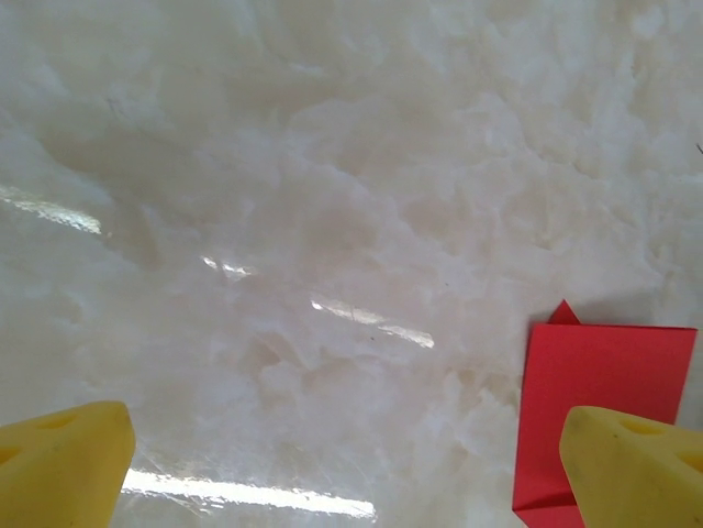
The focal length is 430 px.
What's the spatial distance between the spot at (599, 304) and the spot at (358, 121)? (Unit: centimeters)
roughly 16.5 centimeters
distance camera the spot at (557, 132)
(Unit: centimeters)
roughly 20.9 centimeters
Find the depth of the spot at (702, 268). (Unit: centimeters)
roughly 26.5 centimeters
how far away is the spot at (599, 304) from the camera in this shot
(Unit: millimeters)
roughly 231 millimeters
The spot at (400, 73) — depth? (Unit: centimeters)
roughly 17.4 centimeters
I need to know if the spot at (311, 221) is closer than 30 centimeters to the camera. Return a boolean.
true
